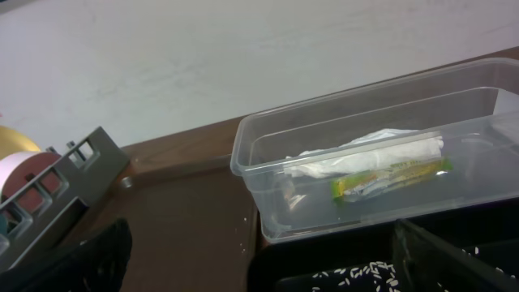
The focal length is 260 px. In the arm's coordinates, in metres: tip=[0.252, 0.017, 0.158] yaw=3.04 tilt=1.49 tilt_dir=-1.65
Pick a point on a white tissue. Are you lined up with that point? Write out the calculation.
White tissue: at (424, 149)
Spot straight below the gripper: below the image
Offset right in the image ≈ 0.166 m
Offset up in the image ≈ 0.212 m
Image right, in the arm's axes = (cos(yaw), sin(yaw)) = (cos(3.04), sin(3.04)) = (-0.995, 0.101)
Image up, in the arm's axes = (-sin(yaw), cos(yaw)) = (-0.101, -0.995)
Move = offset right * image right + offset up * image up = 0.166 * (-0.995, 0.101) + 0.212 * (-0.101, -0.995) = (-0.187, -0.194) m
Target = tip + move = (0.252, 0.017) + (-0.187, -0.194) = (0.065, -0.177) m
Length of the move = sqrt((-0.187)^2 + (-0.194)^2) = 0.269 m
Lined up (within 0.02 m)? 0.269 >= 0.02, so no
